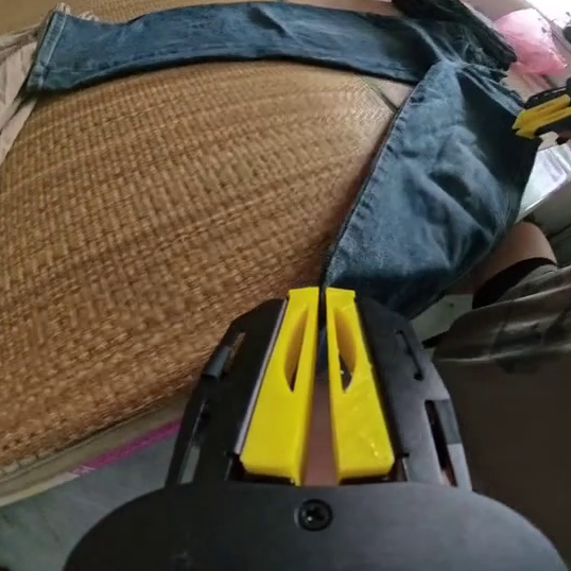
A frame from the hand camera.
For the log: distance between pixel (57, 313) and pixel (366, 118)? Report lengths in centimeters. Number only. 50.8
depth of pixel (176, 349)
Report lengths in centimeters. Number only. 26.5
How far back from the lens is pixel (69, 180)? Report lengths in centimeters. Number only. 29.7
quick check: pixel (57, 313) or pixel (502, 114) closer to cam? pixel (57, 313)
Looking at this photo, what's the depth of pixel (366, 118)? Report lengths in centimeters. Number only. 44.2
